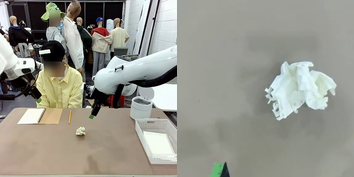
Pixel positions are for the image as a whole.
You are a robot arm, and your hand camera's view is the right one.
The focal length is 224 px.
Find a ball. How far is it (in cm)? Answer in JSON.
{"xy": [299, 89], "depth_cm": 23.2}
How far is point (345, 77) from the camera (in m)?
0.258
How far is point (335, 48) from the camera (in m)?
0.253
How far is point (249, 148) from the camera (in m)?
0.256
